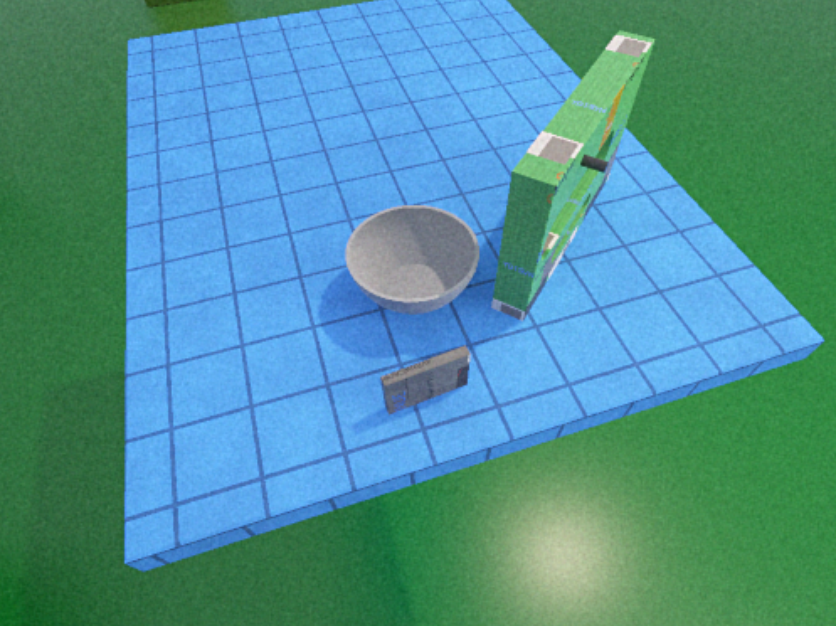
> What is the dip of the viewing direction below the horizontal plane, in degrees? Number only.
52
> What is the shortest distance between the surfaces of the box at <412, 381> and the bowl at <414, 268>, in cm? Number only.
4.3
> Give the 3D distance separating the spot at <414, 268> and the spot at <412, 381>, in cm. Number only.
13.8
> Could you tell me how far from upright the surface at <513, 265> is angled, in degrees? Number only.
0
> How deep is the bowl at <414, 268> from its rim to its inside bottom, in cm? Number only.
4.5
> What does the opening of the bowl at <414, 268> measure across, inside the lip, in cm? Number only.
10.1
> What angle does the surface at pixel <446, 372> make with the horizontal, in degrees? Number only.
89
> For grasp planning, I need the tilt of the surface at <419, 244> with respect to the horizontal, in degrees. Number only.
55
